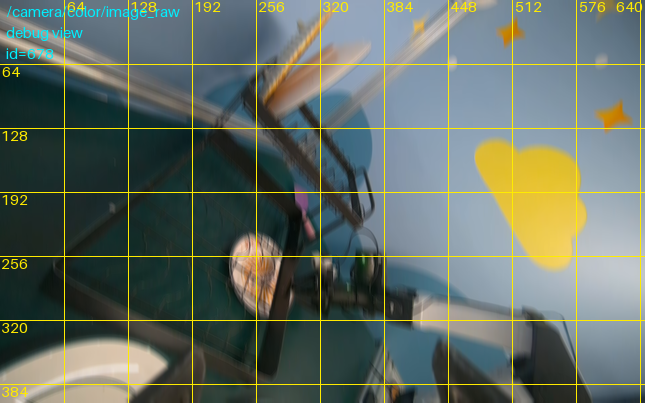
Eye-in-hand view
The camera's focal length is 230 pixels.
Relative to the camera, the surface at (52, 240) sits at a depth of 259 mm.
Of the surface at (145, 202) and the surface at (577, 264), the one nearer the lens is the surface at (145, 202).
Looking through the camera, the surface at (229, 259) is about 425 mm away.
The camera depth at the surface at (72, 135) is 324 mm.
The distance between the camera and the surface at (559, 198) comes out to 577 mm.
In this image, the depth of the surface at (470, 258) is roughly 671 mm.
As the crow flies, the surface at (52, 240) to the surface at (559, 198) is 981 mm.
